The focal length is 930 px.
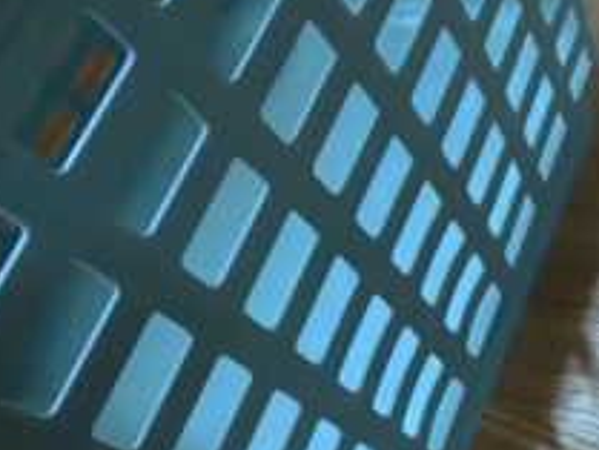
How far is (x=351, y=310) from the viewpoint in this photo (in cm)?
24.6

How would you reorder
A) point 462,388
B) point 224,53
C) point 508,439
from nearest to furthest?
point 224,53, point 462,388, point 508,439

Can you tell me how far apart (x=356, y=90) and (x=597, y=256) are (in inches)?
7.04

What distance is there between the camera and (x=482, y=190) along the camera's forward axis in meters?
0.30

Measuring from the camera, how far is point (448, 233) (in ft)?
0.93

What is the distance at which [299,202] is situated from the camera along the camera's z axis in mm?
216

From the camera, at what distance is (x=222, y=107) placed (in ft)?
0.62

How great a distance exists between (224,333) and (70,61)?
70 millimetres

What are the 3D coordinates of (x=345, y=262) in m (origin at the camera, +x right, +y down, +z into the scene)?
(0.012, 0.009, 0.237)

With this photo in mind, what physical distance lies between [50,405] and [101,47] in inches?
2.39

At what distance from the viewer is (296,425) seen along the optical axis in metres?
0.23

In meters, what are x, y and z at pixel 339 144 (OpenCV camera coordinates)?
(0.010, -0.019, 0.225)

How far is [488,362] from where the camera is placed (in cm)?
33.3

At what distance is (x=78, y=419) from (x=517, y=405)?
0.22m

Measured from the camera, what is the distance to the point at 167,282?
18.8cm

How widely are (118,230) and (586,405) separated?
222 mm

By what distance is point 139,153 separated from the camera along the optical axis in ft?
0.58

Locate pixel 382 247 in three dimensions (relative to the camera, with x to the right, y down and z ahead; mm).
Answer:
(23, 6, 251)

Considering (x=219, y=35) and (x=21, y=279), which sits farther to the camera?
(x=219, y=35)

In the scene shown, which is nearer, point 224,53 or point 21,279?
point 21,279

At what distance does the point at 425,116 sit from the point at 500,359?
12.6 cm

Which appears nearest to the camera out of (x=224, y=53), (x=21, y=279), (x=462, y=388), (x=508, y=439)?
(x=21, y=279)
